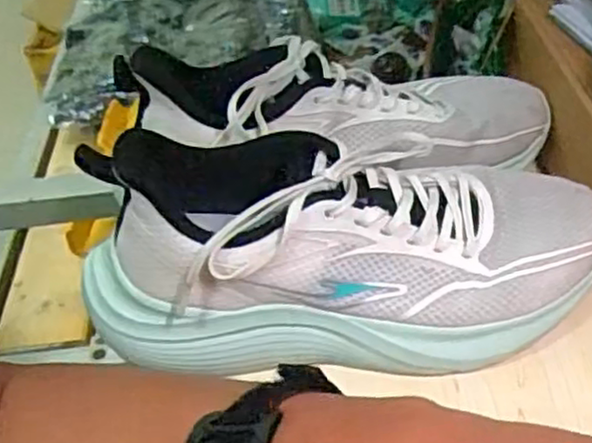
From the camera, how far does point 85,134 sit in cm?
104.4

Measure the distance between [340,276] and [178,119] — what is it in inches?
5.24

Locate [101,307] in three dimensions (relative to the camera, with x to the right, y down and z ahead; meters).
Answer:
(-0.094, 0.043, 0.374)

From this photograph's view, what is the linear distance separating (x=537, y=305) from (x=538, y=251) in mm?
30

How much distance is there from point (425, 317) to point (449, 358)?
0.096 feet

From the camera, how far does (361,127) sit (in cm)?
42.0

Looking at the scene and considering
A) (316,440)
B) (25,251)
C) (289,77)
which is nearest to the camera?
(316,440)

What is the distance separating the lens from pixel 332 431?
25.0 centimetres

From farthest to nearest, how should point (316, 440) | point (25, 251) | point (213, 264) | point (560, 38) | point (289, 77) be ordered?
point (25, 251) > point (560, 38) > point (289, 77) > point (213, 264) > point (316, 440)

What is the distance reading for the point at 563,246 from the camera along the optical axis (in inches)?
14.02

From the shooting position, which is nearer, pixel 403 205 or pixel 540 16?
pixel 403 205

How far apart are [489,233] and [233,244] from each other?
0.139 metres

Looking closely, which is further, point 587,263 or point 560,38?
point 560,38

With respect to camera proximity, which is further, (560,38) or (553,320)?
(560,38)

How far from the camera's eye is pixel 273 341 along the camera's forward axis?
0.365m

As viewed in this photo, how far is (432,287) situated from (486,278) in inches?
1.20

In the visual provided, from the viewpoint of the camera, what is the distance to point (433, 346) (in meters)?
0.360

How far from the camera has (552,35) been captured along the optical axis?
46.7 centimetres

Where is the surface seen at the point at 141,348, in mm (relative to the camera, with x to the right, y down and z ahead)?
(-74, 63, 369)

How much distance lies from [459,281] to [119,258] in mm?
169

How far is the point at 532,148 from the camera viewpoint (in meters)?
0.445

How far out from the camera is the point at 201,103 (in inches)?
15.76

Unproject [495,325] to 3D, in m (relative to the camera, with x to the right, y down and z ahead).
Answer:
(0.105, 0.056, 0.354)
